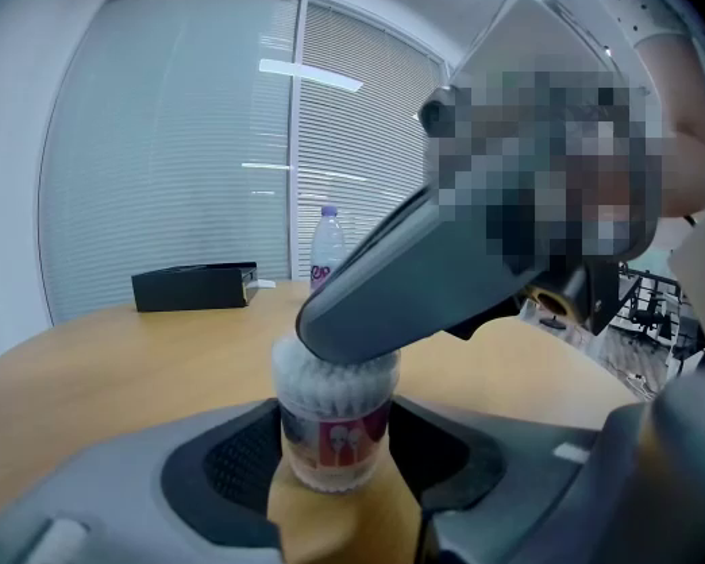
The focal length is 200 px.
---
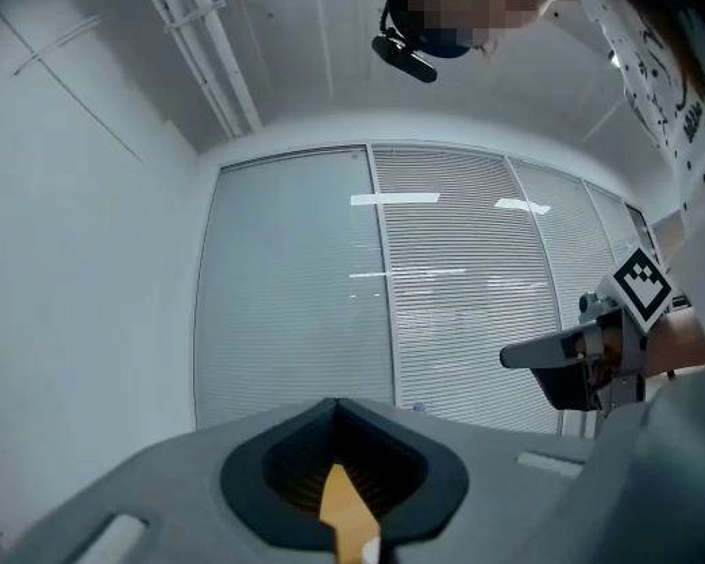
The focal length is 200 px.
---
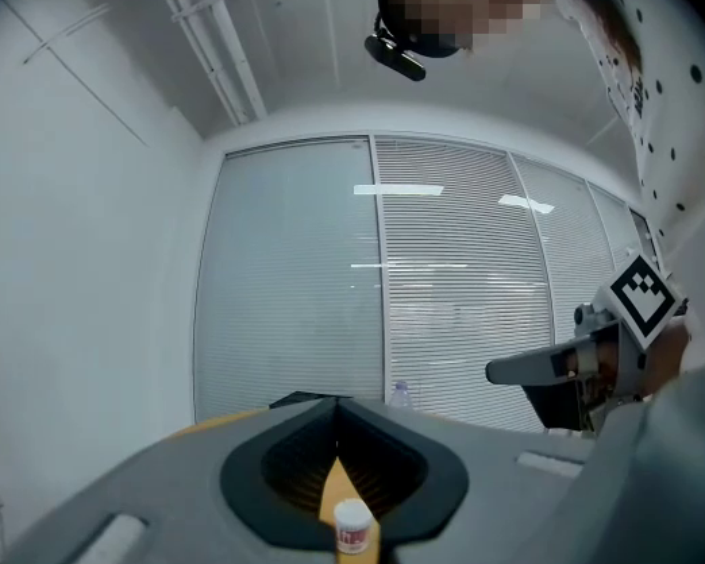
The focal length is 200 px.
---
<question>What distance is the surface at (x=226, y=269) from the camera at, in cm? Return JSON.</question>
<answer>{"value_cm": 106.2}</answer>
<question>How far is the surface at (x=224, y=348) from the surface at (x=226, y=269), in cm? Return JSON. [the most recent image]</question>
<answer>{"value_cm": 46.2}</answer>
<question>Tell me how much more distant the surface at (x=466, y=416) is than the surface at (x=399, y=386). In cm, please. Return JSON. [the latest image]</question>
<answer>{"value_cm": 37.3}</answer>
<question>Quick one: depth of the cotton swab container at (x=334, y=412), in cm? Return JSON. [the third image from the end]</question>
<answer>{"value_cm": 6.1}</answer>
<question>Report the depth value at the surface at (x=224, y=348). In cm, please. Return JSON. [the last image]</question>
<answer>{"value_cm": 94.8}</answer>
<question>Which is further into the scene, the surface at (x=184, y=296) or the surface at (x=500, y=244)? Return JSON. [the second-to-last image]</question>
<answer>{"value": "surface at (x=500, y=244)"}</answer>
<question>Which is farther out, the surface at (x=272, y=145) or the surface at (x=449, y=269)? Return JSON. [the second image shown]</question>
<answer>{"value": "surface at (x=272, y=145)"}</answer>
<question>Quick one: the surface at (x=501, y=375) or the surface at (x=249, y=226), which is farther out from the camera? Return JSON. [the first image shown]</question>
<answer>{"value": "surface at (x=249, y=226)"}</answer>
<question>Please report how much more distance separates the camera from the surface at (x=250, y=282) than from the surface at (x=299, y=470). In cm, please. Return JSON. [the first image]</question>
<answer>{"value_cm": 37.4}</answer>
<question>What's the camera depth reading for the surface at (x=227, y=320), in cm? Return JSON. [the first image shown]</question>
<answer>{"value_cm": 30.5}</answer>
